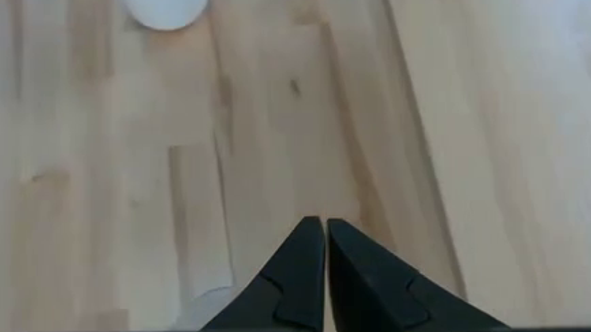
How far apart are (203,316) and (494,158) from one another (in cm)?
25.5

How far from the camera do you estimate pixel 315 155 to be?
1.354 ft

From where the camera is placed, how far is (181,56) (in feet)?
1.429

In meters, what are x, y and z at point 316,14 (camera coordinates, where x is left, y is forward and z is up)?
(-0.022, 0.458, 0.158)

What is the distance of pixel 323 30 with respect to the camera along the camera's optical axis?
45.3 cm

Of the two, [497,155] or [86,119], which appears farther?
[86,119]

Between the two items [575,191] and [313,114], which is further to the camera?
[313,114]

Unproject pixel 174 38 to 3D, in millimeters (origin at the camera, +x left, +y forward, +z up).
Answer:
(121, 441, 128)

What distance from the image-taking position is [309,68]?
43.9 centimetres

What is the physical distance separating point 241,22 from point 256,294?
0.421 m

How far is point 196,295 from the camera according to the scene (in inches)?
14.59

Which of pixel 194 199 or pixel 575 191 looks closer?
pixel 575 191

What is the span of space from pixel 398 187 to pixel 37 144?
1.094 feet

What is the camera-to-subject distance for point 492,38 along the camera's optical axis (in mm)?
288

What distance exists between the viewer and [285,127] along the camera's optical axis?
0.420m

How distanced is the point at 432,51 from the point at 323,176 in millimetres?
163

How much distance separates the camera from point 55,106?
412 millimetres
